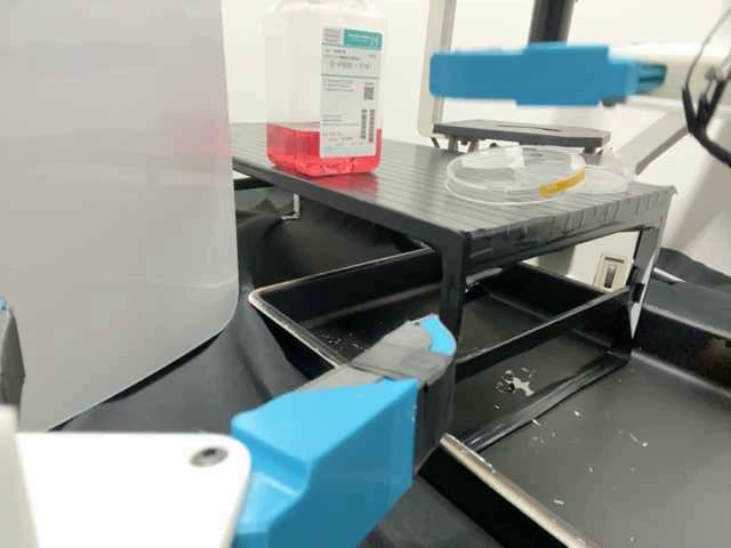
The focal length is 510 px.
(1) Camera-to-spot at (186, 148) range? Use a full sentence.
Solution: In this image, the depth of the spot at (186, 148) is roughly 35.2 cm.
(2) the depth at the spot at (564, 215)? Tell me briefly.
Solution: The depth at the spot at (564, 215) is 29.6 cm.
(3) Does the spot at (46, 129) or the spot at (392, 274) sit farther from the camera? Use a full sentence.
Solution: Between the spot at (46, 129) and the spot at (392, 274), the object deeper in the scene is the spot at (392, 274).
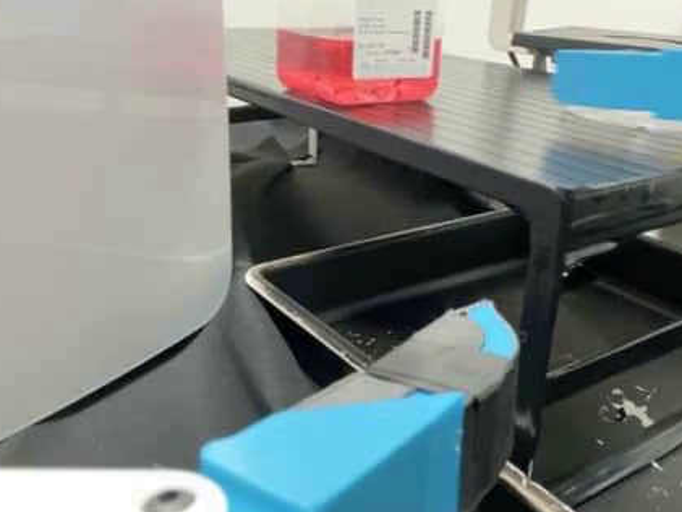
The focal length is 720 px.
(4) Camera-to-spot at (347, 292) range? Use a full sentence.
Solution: In this image, the depth of the spot at (347, 292) is roughly 47.0 cm.
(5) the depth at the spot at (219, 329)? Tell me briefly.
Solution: The depth at the spot at (219, 329) is 41.2 cm.
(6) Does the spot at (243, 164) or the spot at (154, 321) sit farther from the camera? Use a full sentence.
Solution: Between the spot at (243, 164) and the spot at (154, 321), the object deeper in the scene is the spot at (243, 164).
